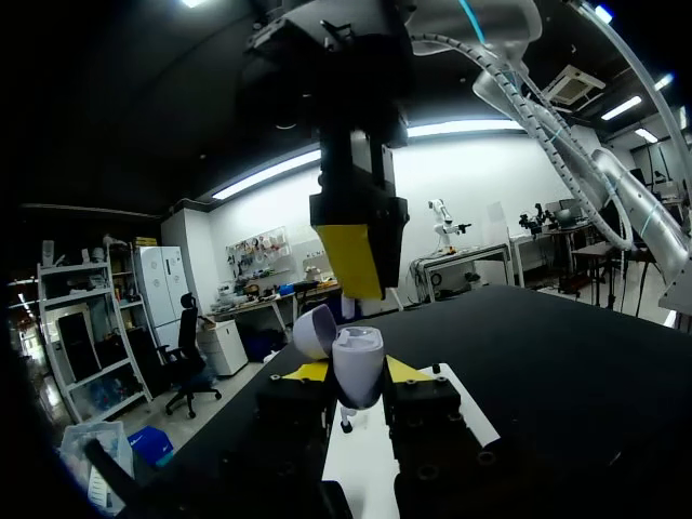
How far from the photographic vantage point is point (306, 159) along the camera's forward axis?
2754 millimetres

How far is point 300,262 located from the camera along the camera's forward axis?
3190 mm

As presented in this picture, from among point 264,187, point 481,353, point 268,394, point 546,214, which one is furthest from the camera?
point 264,187

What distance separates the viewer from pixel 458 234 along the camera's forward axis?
256.8cm

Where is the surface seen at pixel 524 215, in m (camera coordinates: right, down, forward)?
(2.174, -0.753, 2.416)

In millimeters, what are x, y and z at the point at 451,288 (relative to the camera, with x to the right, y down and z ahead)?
(1218, 220, 2948)

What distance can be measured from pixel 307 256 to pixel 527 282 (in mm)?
3333

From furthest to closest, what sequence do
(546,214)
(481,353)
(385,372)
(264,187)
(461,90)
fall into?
(264,187), (546,214), (461,90), (481,353), (385,372)

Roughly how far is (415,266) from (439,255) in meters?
0.31

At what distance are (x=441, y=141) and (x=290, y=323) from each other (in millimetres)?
3442

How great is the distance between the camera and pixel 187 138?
214.5cm

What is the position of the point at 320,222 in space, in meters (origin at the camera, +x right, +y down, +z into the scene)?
(-0.016, -0.019, 0.085)

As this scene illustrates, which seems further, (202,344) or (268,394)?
(202,344)

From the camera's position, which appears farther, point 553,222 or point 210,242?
point 210,242

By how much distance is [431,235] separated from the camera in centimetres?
292.3

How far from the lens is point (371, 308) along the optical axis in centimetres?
312.3

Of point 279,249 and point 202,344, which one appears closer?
point 202,344

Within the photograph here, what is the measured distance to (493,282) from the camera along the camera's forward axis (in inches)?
110.36

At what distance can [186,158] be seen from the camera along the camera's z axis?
8.191ft

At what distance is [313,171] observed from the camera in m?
3.14

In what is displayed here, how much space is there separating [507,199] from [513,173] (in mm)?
486

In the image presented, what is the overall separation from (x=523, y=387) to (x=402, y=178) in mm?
3117

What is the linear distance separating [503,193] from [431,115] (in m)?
1.52
